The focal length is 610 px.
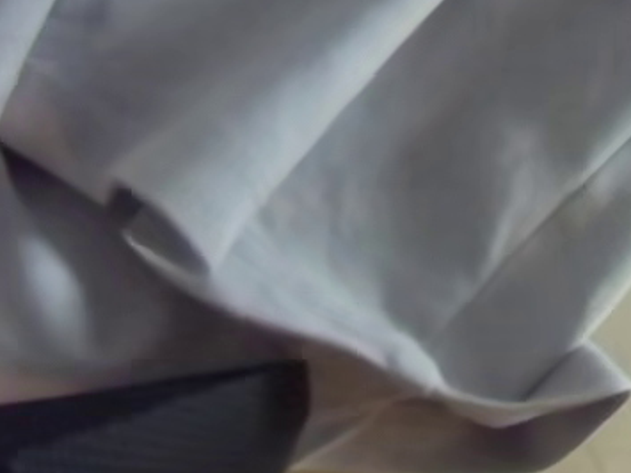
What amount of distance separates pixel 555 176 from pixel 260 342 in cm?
7.1

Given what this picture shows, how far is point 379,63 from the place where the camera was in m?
0.119

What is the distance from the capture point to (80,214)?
4.23 inches

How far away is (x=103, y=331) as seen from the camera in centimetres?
10.8

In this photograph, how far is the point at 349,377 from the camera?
11.3 centimetres

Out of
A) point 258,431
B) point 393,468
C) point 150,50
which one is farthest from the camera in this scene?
point 393,468

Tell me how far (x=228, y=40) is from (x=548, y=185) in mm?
73

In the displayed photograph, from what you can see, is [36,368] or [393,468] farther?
[393,468]

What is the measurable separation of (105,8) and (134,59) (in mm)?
12

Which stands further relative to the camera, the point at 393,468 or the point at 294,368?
the point at 393,468

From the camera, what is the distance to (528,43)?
0.126 meters

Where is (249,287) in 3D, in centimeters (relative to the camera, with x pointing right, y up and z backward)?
(-1.2, -0.9, -10.9)

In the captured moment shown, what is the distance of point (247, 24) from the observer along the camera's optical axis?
0.374 feet

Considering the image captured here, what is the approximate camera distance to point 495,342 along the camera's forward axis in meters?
0.124

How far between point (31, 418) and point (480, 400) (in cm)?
8.8

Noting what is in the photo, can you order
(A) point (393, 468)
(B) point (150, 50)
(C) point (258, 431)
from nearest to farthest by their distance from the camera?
1. (C) point (258, 431)
2. (B) point (150, 50)
3. (A) point (393, 468)

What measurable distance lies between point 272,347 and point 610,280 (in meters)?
0.076

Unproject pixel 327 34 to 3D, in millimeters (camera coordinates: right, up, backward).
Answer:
(1, 38, -112)

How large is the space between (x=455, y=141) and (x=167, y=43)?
0.205 ft

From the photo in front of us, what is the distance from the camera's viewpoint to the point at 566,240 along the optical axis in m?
0.126

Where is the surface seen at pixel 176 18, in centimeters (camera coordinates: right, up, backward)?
(-2.9, 4.1, -11.2)

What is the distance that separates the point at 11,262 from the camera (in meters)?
0.102
